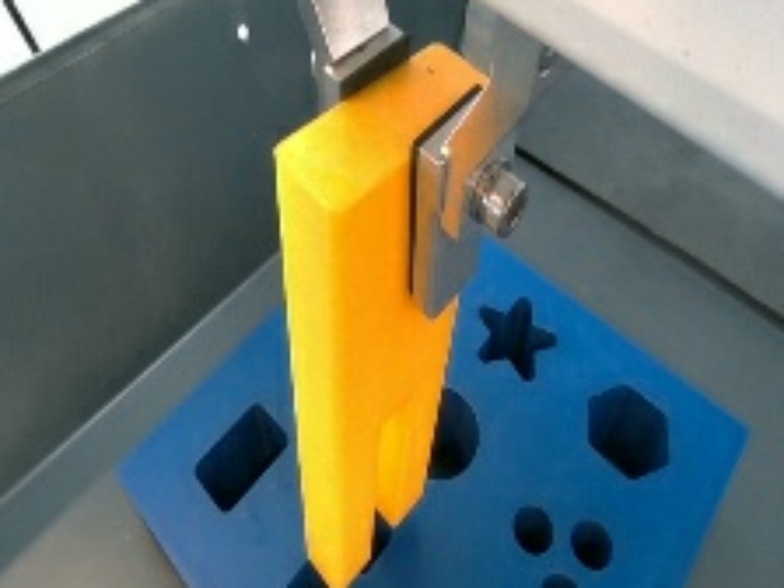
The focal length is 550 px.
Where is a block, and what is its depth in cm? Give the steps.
Location: (369, 365)
Endpoints: (327, 581), (383, 77)
Span in the image = sqrt((383 - 327)^2 + (581 - 77)^2) = 507 px
Physical span: about 15.0 cm
Depth = focal length * physical span / span in the image = 550 * 15.0 / 507 = 16.3 cm
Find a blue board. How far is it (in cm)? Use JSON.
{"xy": [575, 484], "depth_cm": 26.3}
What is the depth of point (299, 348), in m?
0.144
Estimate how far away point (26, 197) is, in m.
0.292
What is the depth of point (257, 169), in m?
0.387
